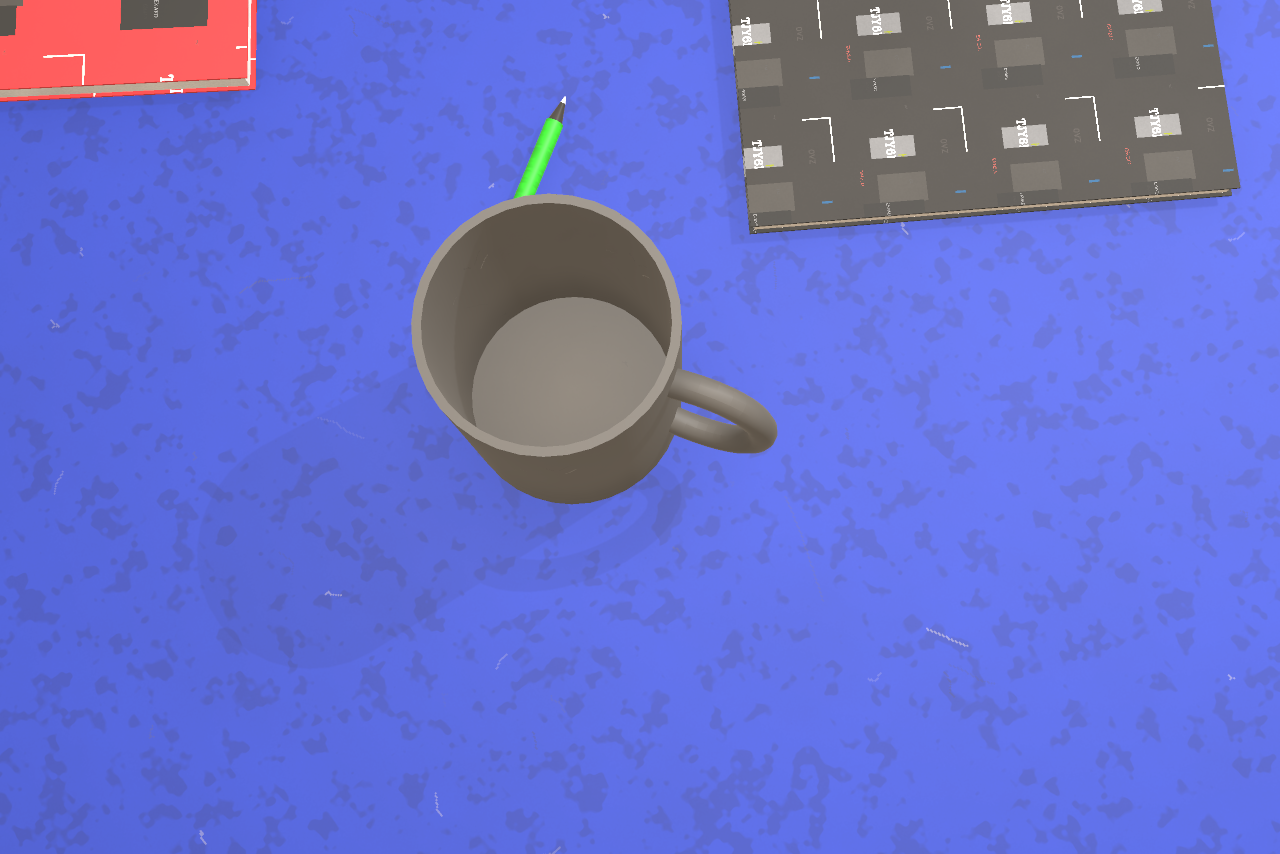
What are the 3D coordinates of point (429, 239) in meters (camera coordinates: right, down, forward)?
(-0.083, -0.074, 0.554)

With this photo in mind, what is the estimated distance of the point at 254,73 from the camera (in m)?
0.57

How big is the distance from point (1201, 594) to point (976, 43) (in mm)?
228

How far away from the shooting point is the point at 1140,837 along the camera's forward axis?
50.5 cm

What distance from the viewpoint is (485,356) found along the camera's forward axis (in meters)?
0.54

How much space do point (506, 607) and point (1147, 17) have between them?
339 millimetres

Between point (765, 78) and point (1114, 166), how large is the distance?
0.455 feet

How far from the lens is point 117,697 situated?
52.5 centimetres

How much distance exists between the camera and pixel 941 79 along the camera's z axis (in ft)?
1.80

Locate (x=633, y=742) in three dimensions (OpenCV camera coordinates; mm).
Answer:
(-2, 116, 516)

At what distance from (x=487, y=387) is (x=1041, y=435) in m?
0.21

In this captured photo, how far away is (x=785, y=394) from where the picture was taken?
53.8 cm

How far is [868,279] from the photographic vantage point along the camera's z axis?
1.790ft

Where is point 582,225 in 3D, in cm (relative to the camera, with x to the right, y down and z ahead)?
(-1.9, -6.5, 45.5)

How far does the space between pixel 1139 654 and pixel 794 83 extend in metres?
0.25

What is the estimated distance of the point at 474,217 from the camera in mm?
438

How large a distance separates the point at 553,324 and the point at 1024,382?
18.1cm

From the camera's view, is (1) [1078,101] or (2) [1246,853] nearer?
(2) [1246,853]

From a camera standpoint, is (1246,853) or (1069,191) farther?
(1069,191)

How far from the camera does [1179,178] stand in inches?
21.25
